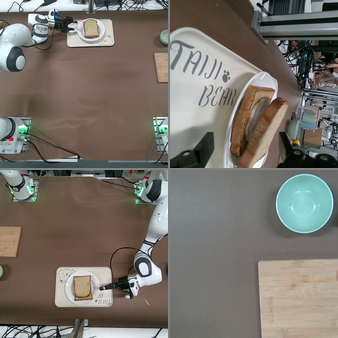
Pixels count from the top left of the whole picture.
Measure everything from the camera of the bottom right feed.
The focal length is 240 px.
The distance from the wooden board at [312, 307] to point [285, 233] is 18.8 centimetres.
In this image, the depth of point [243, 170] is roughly 55.9 centimetres.
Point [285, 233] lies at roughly 55.8 centimetres from the camera.
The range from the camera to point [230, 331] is 59.7 centimetres.
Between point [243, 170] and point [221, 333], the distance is 39.9 centimetres.
